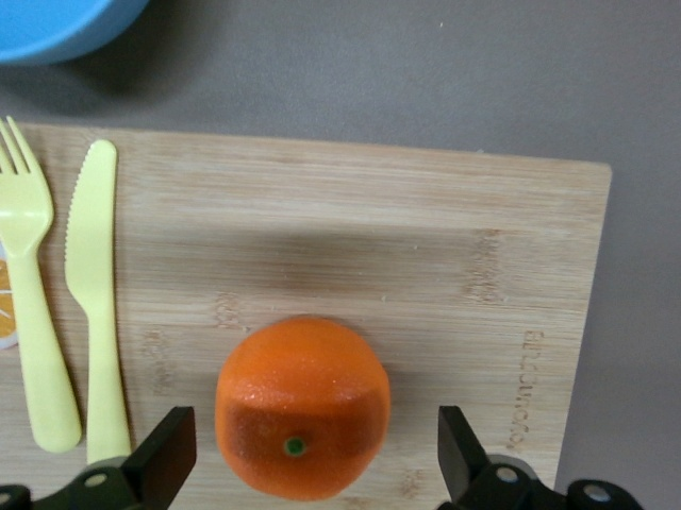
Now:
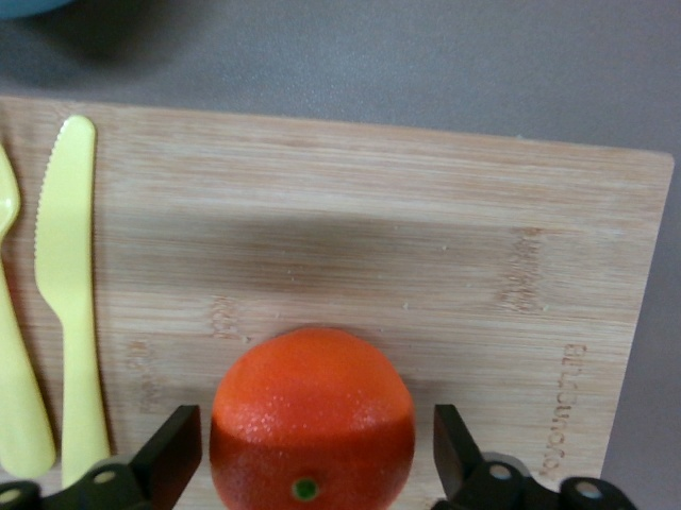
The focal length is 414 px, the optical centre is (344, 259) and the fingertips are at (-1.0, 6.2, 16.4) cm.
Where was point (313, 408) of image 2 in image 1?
[301, 379]
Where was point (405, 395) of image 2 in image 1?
[379, 371]
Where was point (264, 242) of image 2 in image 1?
[260, 245]
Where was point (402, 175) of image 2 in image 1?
[378, 186]
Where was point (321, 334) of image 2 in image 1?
[309, 321]
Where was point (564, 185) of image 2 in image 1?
[517, 192]
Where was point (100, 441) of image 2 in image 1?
[119, 422]
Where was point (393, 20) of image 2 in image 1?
[368, 54]
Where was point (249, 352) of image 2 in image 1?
[248, 337]
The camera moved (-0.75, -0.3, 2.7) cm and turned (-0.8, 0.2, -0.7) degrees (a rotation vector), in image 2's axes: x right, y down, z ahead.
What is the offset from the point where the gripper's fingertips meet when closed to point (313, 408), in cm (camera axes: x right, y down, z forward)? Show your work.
Same point in image 1: (301, 379)
Lens distortion: small
With the camera's turn undone = (301, 379) rotated by (0.8, -0.2, 0.7) degrees = (298, 372)
Parallax in y = 372 - 408 = -36 px
Pixels from centre = 372 - 259 = 113 px
Depth = (focal length × move down - pixels from centre × move ahead) / parallax = (414 × (-0.3) - 113 × 2.7) / (-36) = (-124.2 - 305.1) / (-36) = -429.3 / (-36) = 11.9 cm
Right of the camera = (x - centre x) × depth / focal length = (313 - 344) × 11.9 / 414 = -0.9 cm
Down from the camera = (y - centre y) × depth / focal length = (408 - 259) × 11.9 / 414 = 4.3 cm
From the fingertips = (right, down, depth) - fingertips = (-0.9, 4.3, 11.9) - (-1.0, 6.2, 16.4) = (0.1, -1.9, -4.5) cm
Between the fingers? no
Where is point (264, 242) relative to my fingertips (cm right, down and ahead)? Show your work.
Same point in image 1: (260, 245)
Lens distortion: small
With the camera's turn undone = (260, 245) rotated by (0.8, -0.2, 0.7) degrees = (259, 238)
Parallax in x = 259 - 264 = -5 px, too small to triangulate
Depth ≈ 16.5 cm
Right of the camera = (x - centre x) × depth / focal length = (264 - 344) × 16.5 / 414 = -3.2 cm
Down from the camera = (y - centre y) × depth / focal length = (242 - 259) × 16.5 / 414 = -0.7 cm
From the fingertips = (right, down, depth) - fingertips = (-3.2, -0.7, 16.5) - (-1.0, 6.2, 16.4) = (-2.2, -6.9, 0.1) cm
Between the fingers? no
